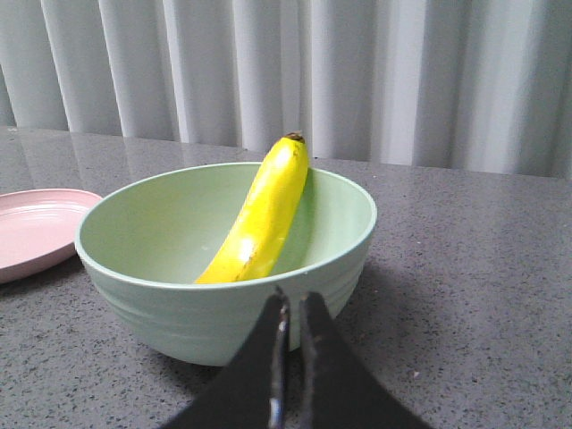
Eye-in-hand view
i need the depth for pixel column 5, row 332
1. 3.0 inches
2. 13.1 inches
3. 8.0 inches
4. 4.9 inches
2
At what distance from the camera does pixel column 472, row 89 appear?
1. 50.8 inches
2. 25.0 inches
2
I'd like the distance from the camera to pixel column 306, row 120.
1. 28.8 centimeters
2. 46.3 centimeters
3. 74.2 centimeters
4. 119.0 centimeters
3
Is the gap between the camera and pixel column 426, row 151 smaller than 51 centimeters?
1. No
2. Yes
1
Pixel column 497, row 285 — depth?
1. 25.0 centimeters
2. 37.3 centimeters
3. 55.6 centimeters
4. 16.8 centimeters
2
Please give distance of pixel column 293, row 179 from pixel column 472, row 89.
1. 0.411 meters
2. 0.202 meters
1
